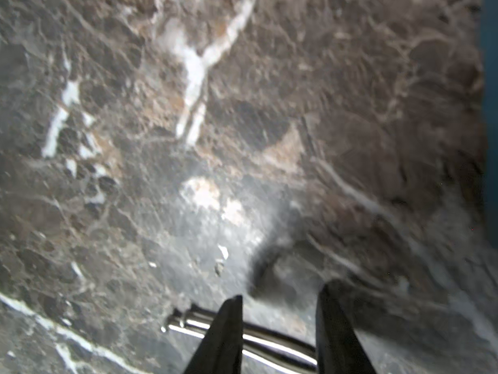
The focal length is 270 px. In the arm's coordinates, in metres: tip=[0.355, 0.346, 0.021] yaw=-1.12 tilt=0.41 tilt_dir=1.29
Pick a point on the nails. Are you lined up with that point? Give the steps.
Nails: pixel (269, 345)
Where the gripper would land: (282, 296)
Gap right in the image ≈ -0.005 m
Gap up in the image ≈ -0.022 m
Image right, in the arm's axes = (cos(yaw), sin(yaw)) = (cos(-1.12), sin(-1.12)) = (0.436, -0.900)
Image up, in the arm's axes = (-sin(yaw), cos(yaw)) = (0.900, 0.436)
Move = gap right · image right + gap up · image up = -0.005 · (0.436, -0.900) + (-0.022) · (0.900, 0.436) = (-0.022, -0.005) m
Goal = tip + move = (0.355, 0.346) + (-0.022, -0.005) = (0.333, 0.341) m
Distance to move = √((-0.022)² + (-0.005)²) = 0.023 m
Lined up (within 0.02 m)? 0.023 ≥ 0.02, so no
